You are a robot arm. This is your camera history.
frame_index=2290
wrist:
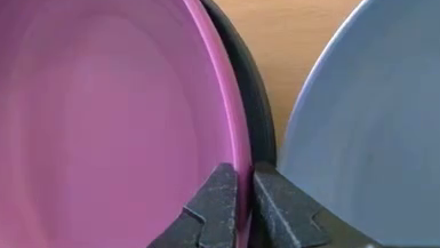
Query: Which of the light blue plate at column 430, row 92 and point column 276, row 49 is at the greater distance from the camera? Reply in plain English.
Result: Point column 276, row 49 is deeper.
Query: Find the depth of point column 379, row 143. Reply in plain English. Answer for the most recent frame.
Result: Estimated at 132 millimeters.
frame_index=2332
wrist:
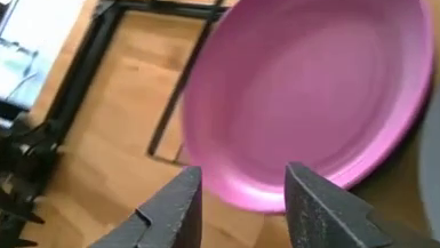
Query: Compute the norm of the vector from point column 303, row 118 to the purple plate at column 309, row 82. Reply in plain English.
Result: roughly 28 millimeters
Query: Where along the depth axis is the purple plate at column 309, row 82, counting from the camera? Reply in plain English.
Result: That's 268 millimeters.
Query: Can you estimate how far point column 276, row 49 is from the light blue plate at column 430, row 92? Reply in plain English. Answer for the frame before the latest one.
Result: Estimated: 70 millimeters.
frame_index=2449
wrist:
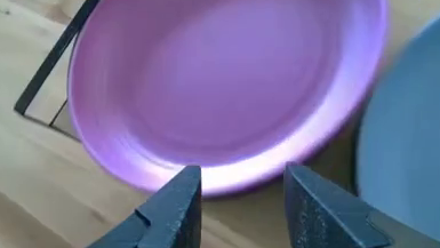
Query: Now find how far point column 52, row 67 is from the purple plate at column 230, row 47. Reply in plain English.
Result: Approximately 125 millimeters.
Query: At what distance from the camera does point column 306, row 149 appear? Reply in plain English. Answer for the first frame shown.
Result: It's 127 millimeters away.
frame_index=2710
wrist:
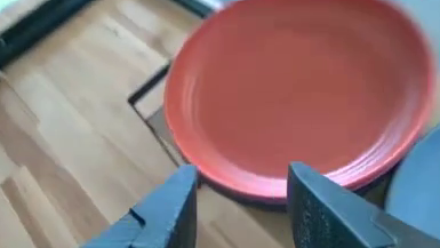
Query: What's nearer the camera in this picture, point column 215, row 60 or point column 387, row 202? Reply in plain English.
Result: Point column 387, row 202, by the look of it.
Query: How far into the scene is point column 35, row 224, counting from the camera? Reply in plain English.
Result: It's roughly 484 millimeters from the lens.
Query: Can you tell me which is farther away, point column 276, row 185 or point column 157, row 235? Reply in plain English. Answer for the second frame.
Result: Looks like point column 276, row 185.
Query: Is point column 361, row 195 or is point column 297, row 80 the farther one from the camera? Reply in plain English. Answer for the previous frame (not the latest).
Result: Point column 297, row 80.
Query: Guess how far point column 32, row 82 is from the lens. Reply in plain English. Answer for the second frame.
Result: About 2629 millimeters from the camera.
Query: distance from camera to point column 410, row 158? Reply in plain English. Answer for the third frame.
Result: It's about 186 millimeters away.
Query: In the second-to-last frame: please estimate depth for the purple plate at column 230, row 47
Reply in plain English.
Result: Roughly 232 millimeters from the viewpoint.
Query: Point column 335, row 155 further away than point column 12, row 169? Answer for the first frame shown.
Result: No.
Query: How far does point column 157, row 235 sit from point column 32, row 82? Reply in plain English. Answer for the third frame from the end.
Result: approx 2918 millimeters
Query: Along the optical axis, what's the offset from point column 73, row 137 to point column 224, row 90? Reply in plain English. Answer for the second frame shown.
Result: Something like -402 millimeters.
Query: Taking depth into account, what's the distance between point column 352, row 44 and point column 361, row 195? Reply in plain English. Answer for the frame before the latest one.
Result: Estimated: 76 millimeters.
